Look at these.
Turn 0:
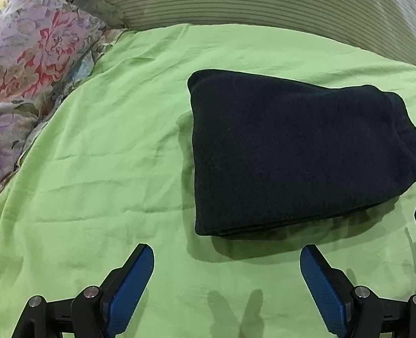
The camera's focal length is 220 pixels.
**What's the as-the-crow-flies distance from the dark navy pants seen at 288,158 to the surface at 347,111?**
Around 8.3 centimetres

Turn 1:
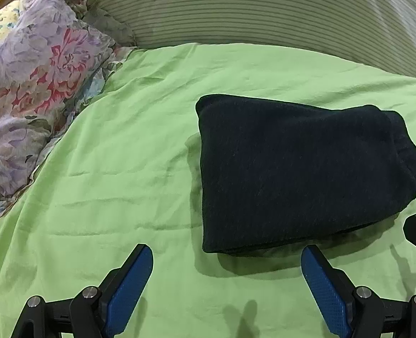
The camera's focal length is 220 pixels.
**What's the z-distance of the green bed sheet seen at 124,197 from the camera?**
Around 23.0 centimetres

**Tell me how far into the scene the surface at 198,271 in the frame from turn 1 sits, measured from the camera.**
Around 18.0 centimetres

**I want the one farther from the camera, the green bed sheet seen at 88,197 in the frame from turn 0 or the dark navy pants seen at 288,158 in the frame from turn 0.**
The green bed sheet

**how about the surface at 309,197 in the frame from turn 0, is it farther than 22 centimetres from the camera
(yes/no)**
No

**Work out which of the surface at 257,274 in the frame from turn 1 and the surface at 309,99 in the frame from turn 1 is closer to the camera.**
The surface at 257,274 in the frame from turn 1

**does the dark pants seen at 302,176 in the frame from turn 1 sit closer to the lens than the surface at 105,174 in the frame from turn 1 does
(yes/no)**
Yes

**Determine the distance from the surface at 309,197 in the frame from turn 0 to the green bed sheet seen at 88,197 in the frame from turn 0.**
Around 20.6 centimetres

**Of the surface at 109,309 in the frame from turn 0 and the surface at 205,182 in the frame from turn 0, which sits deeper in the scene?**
The surface at 205,182 in the frame from turn 0

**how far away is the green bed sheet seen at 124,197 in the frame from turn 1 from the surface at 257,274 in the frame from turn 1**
Around 15.9 centimetres

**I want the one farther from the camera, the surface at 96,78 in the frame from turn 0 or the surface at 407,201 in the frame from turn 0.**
The surface at 96,78 in the frame from turn 0

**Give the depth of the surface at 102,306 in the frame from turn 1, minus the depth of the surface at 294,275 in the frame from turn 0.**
-9.0 centimetres

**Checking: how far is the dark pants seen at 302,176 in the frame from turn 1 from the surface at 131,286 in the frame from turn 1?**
Around 14.8 centimetres

